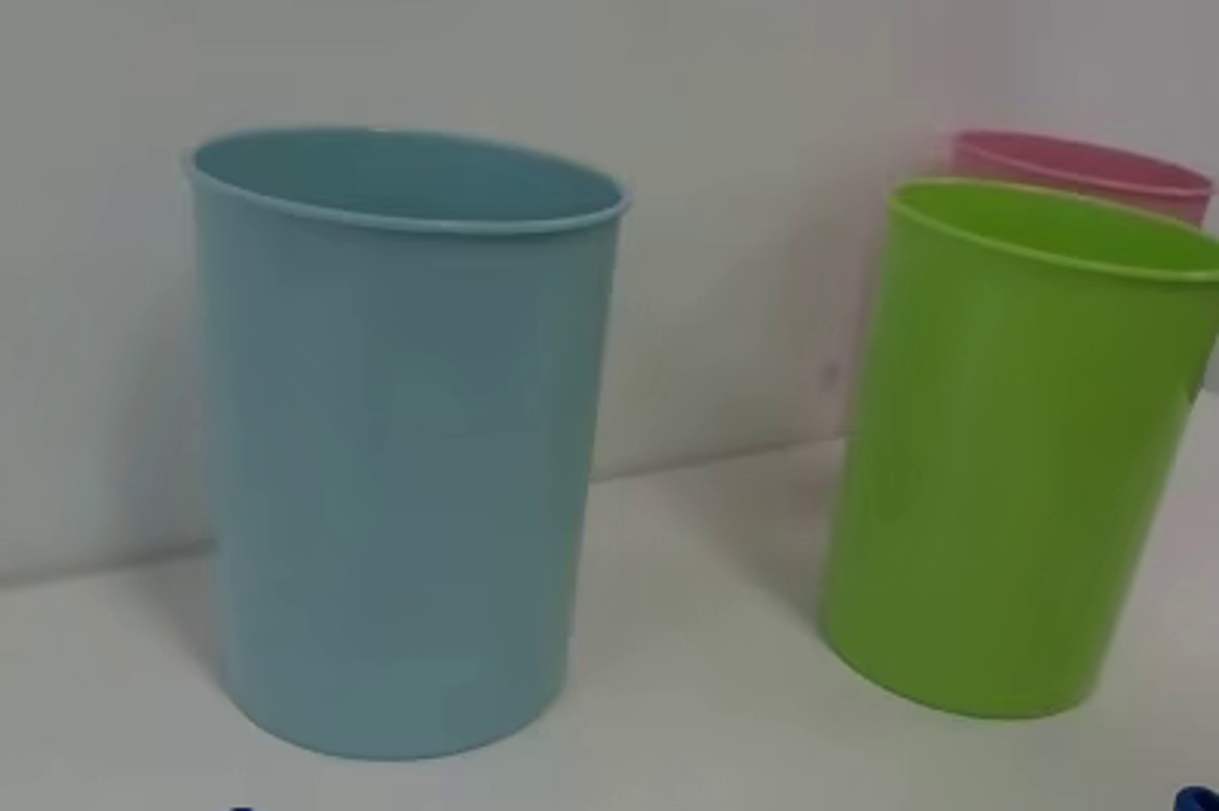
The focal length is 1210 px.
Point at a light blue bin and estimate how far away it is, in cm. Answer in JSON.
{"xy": [405, 390], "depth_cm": 41.2}
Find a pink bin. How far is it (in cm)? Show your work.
Position in the image: (1156, 188)
Endpoints: (953, 143), (1207, 198)
Size in the image = sqrt((1207 - 953)^2 + (198 - 143)^2) = 260 px
Real size: about 15.4 cm
Depth = focal length * real size / size in the image = 1210 * 15.4 / 260 = 71.7 cm
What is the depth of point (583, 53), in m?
0.616
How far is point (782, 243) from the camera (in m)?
0.747
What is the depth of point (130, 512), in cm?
57.9
